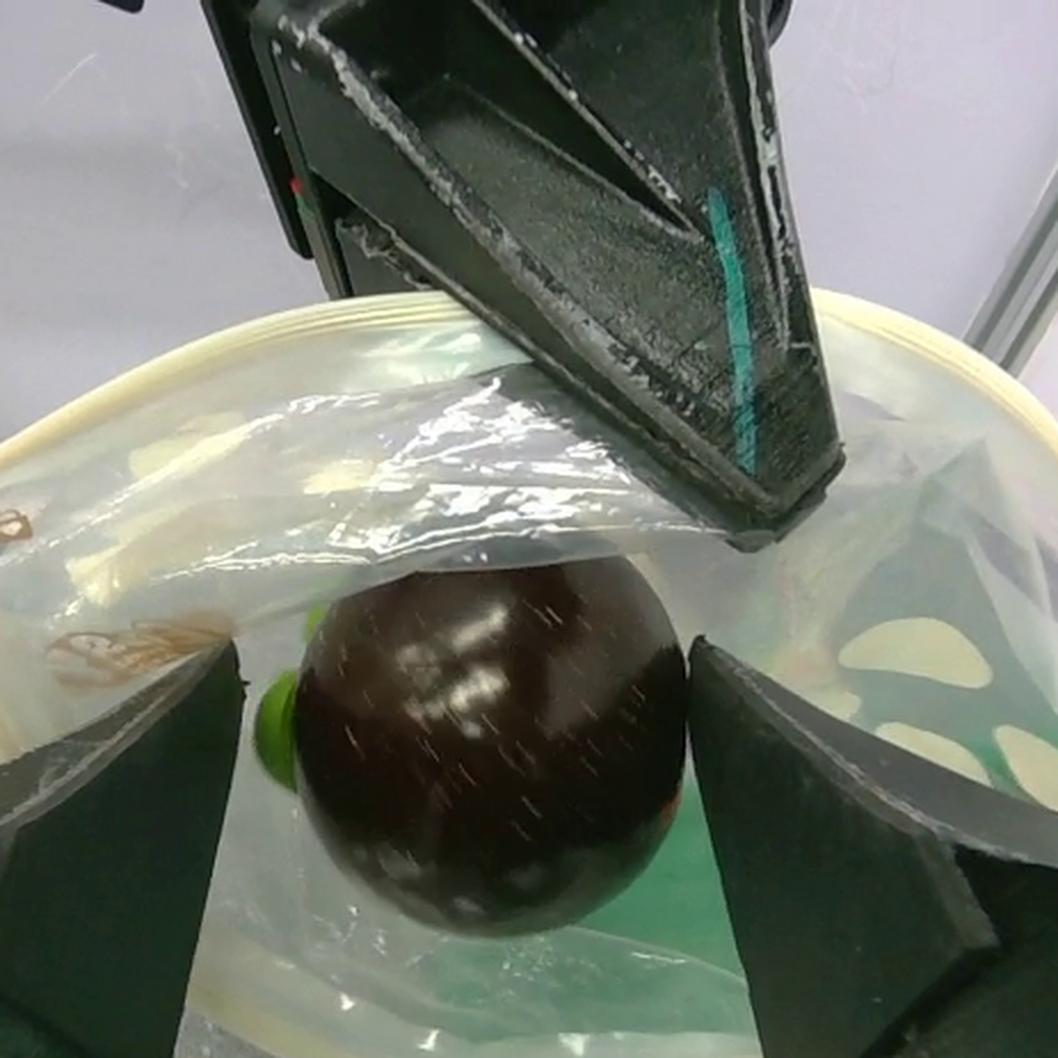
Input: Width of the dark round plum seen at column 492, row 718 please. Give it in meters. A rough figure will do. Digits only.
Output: 0.06
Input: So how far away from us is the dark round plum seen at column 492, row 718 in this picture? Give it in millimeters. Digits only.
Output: 118
